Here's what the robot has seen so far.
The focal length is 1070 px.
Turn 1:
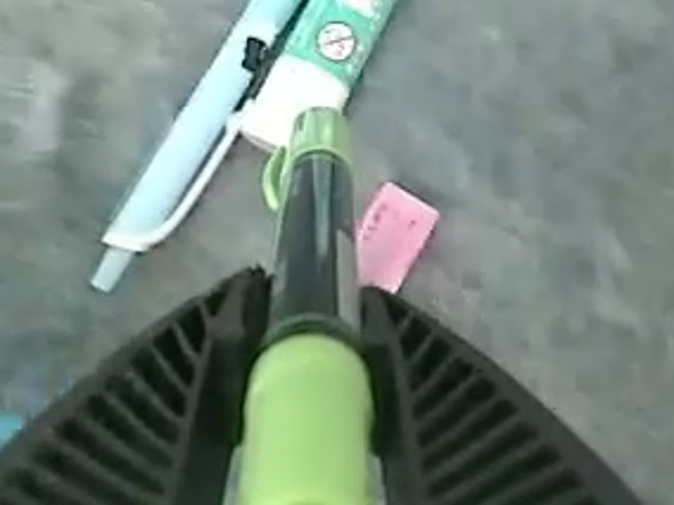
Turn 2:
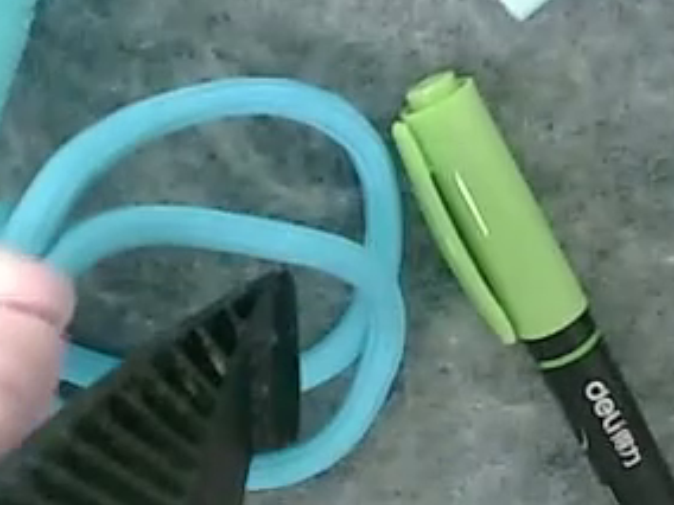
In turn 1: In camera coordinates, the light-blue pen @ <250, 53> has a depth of 25.9 centimetres.
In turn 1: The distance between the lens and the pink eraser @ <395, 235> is 25.7 centimetres.
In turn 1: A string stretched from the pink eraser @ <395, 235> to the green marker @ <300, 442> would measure 15.4 centimetres.
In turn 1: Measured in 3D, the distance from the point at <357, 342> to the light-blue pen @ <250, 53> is 15.0 centimetres.
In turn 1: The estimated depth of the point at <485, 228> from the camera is 27.0 centimetres.
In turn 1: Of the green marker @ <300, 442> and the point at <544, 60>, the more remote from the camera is the point at <544, 60>.
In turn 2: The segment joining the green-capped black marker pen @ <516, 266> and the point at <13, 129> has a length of 7.5 centimetres.
